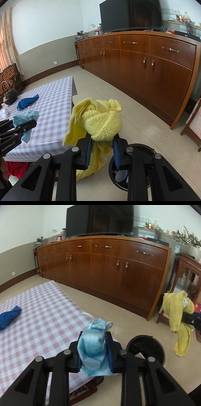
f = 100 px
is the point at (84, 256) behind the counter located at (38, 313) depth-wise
Yes.
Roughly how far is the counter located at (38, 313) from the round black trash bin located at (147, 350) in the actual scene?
0.632 m.
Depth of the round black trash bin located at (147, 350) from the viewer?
0.515 m.
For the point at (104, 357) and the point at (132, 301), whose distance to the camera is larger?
The point at (132, 301).
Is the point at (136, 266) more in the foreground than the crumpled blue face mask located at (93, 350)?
No.
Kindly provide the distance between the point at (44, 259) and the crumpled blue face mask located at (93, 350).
2.081 m.
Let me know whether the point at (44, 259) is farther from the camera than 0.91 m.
Yes.
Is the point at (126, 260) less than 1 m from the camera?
Yes.
